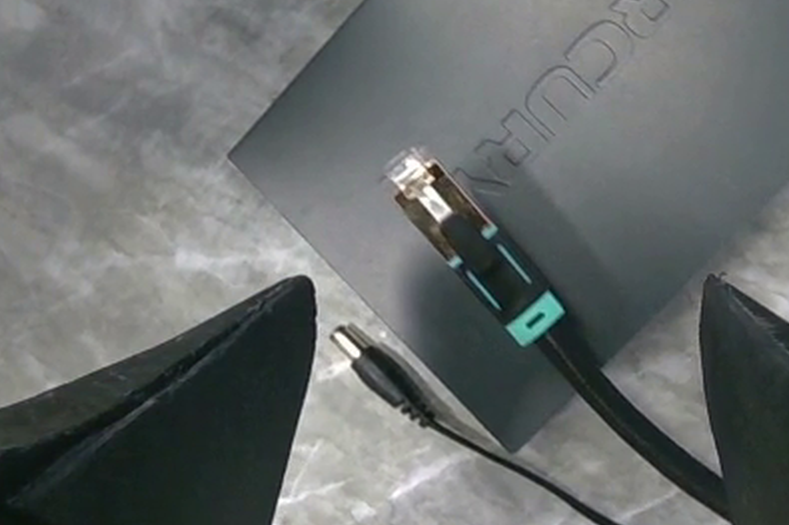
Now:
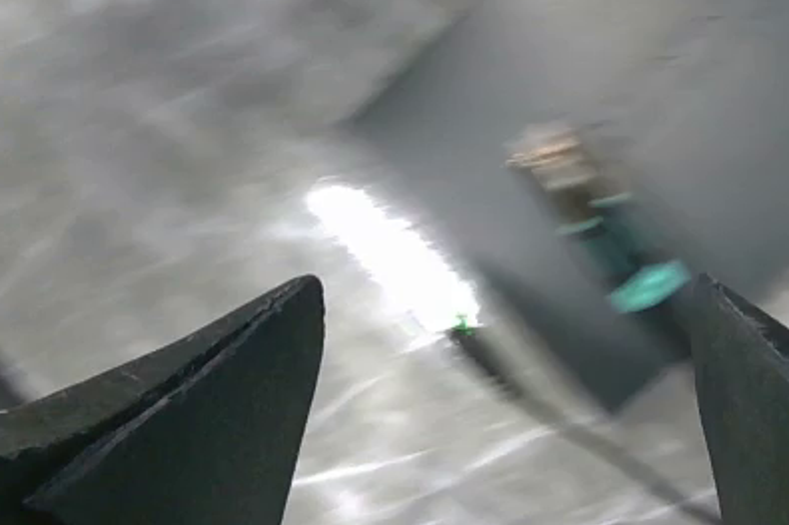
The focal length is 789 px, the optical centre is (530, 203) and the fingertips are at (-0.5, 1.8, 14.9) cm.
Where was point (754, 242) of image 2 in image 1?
[654, 258]
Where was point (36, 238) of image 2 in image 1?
out of view
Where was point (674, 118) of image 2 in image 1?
[564, 131]
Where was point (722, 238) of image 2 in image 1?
[621, 256]
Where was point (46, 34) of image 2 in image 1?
out of view
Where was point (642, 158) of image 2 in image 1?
[533, 175]
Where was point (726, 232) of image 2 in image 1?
[625, 249]
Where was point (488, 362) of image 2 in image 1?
[406, 387]
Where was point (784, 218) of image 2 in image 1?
[685, 231]
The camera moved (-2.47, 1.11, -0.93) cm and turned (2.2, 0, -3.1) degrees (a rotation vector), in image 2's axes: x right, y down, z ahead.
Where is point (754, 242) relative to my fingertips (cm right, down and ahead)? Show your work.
Same point in image 1: (654, 258)
Lens distortion: small
Without the rotation = (654, 258) rotated by (-2.2, 0, 3.1) degrees = (650, 295)
Shift in x = 650 − 754 = -104 px
Pixels from centre = 650 − 530 = 120 px
Depth = (focal length × move right − pixels from centre × move ahead) / shift = (789 × (-2.47) − 120 × (-0.93)) / (-104) = (-1948.83 − (-111.6)) / (-104) = -1837.23 / (-104) = 17.7 cm
Right of the camera = (x − centre x) × depth / focal length = (754 − 530) × 17.7 / 789 = 5.0 cm
Down from the camera = (y − centre y) × depth / focal length = (242 − 203) × 17.7 / 789 = 0.9 cm
From the fingertips = (right, down, depth) − fingertips = (5.0, 0.9, 17.7) − (-0.5, 1.8, 14.9) = (5.5, -0.9, 2.8) cm
Between the fingers? no
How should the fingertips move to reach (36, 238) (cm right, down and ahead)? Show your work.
Same point in image 1: out of view, so can't triangulate
Depth ≈ 24.1 cm
Right of the camera ≈ -15.3 cm
Down from the camera ≈ 1.1 cm
From the fingertips = (right, down, depth) − fingertips = (-15.3, 1.1, 24.1) − (-0.5, 1.8, 14.9) = (-14.8, -0.7, 9.2) cm
Between the fingers? no
